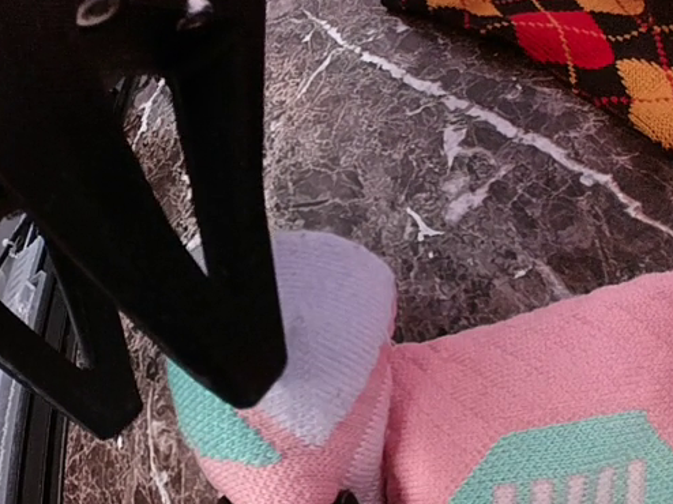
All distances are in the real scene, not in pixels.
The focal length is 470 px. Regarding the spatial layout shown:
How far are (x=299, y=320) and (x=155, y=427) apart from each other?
3.96 inches

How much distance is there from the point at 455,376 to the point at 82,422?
0.085 meters

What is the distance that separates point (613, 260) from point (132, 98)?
1.365 ft

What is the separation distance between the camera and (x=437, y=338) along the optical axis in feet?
0.400

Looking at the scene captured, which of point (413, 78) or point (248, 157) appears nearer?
point (248, 157)

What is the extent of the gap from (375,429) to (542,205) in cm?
8.1

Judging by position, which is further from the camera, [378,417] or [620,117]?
[620,117]

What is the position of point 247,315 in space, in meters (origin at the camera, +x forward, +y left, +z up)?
(0.070, 0.014, -0.010)

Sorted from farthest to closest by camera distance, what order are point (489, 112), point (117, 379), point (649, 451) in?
point (489, 112), point (117, 379), point (649, 451)

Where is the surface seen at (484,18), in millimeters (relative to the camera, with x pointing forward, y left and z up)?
(172, -63, 97)

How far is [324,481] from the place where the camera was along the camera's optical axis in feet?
0.260

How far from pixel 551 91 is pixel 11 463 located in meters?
0.301

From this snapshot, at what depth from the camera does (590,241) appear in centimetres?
11.3

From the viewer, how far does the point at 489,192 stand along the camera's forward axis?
0.455 feet

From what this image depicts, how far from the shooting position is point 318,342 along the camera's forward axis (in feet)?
0.292

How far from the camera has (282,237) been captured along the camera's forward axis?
3.98 inches

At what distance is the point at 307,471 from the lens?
78 mm

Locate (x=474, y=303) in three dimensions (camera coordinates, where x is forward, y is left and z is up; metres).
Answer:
(0.122, -0.037, -0.013)

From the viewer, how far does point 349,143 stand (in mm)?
187

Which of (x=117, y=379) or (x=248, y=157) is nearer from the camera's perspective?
(x=248, y=157)

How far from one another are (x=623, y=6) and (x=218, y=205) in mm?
173

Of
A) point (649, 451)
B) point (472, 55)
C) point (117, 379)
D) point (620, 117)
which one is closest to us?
point (649, 451)

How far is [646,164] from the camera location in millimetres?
115
